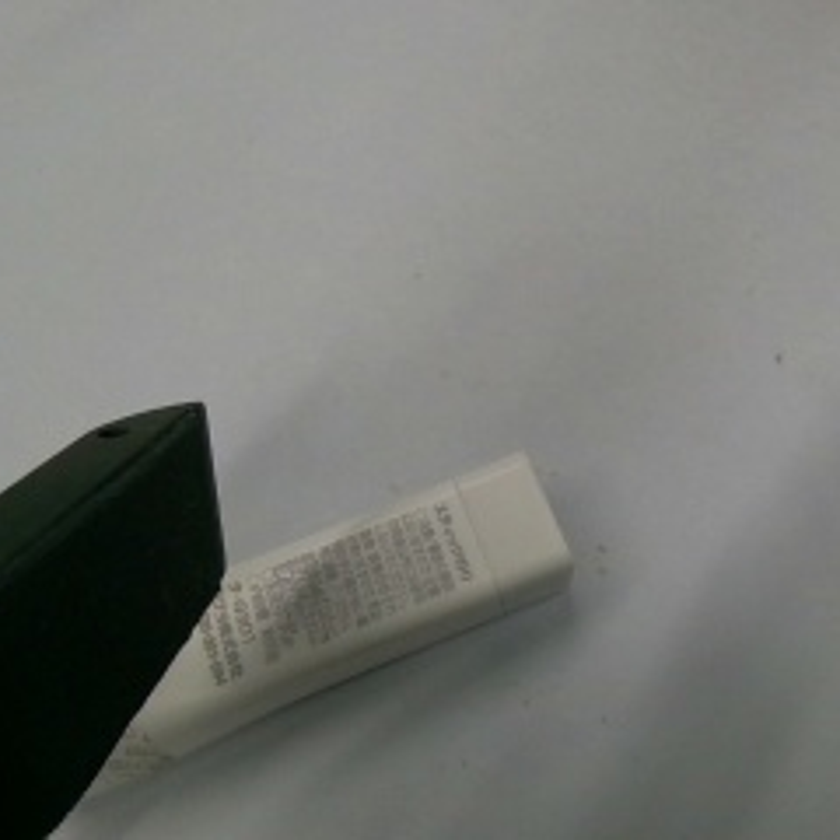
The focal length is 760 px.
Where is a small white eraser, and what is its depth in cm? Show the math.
Position in the image: (369, 607)
Edge pixels: (277, 550), (337, 684)
Apparent size = √((337 − 277)² + (684 − 550)²) = 147 px
True size ≈ 2.2 cm
Depth = focal length × true size ÷ apparent size = 760 × 2.2 ÷ 147 = 11.4 cm
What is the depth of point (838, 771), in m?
0.118
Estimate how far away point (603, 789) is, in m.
0.118
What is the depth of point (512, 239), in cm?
15.3
